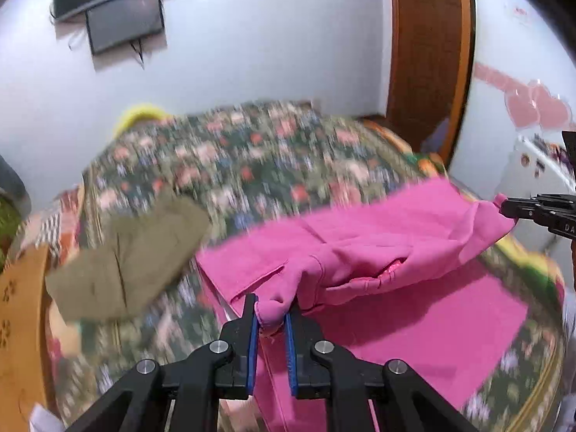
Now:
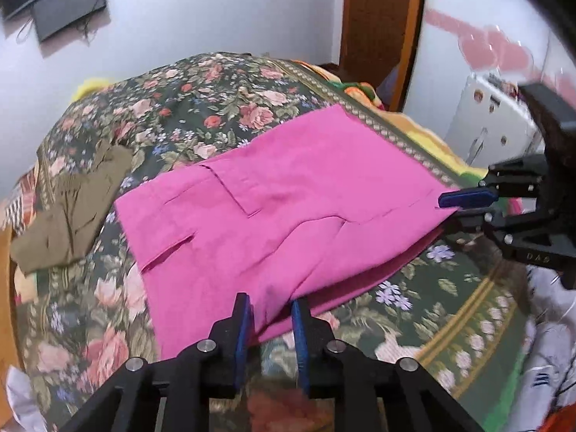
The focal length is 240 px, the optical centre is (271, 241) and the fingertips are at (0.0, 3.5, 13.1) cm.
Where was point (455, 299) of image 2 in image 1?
[516, 405]
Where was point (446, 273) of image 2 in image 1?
[513, 379]
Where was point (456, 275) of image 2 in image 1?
[519, 381]
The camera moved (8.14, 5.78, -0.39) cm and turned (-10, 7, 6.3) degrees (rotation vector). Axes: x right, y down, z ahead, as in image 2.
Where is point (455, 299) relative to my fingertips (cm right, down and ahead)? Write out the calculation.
Match in image 1: (516, 405)
Lens distortion: too large to triangulate
Estimated depth ≈ 12.6 cm
Right of the camera ≈ 12.6 cm
Down from the camera ≈ 4.1 cm
From the fingertips = (right, down, depth) - fingertips = (12.6, 4.1, 12.6) - (0.0, 3.5, 13.1) = (12.6, 0.6, -0.5) cm
Between the fingers? no
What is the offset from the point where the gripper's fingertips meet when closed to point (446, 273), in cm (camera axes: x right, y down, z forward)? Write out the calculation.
Match in image 1: (513, 379)
Lens distortion: too large to triangulate
Estimated depth ≈ 14.8 cm
Right of the camera ≈ 13.4 cm
Down from the camera ≈ 2.5 cm
From the fingertips = (right, down, depth) - fingertips = (13.4, 2.5, 14.8) - (0.0, 3.5, 13.1) = (13.4, -1.0, 1.7) cm
Between the fingers? no
